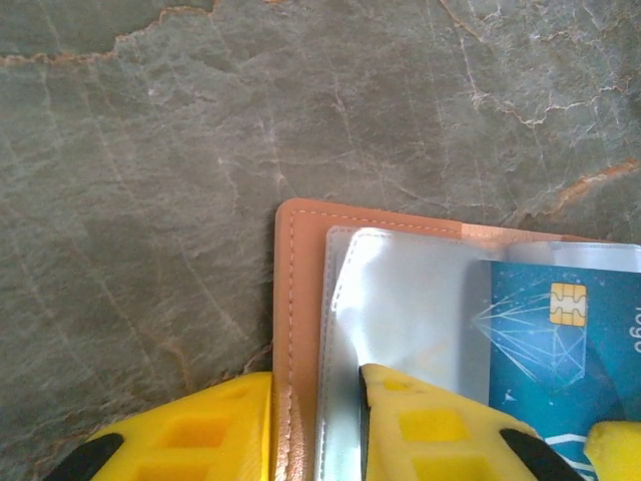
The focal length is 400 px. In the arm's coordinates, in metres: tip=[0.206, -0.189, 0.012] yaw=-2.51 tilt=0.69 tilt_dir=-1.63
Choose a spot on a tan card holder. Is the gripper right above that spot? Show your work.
Tan card holder: at (303, 219)
Going straight down, the gripper lands at: (318, 386)
Error right in the image ≈ -0.003 m
Error up in the image ≈ 0.040 m
Image right, in the arm's axes = (cos(yaw), sin(yaw)) = (cos(-2.51), sin(-2.51)) = (-0.807, -0.590)
Image up, in the arm's axes = (-sin(yaw), cos(yaw)) = (0.590, -0.807)
Move = error right * image right + error up * image up = -0.003 * (-0.807, -0.590) + 0.040 * (0.590, -0.807) = (0.026, -0.031) m
Target = tip + move = (0.206, -0.189) + (0.026, -0.031) = (0.232, -0.220) m
Length of the move = sqrt(0.026^2 + (-0.031)^2) = 0.040 m
Lined up (within 0.02 m)? 0.040 >= 0.02, so no
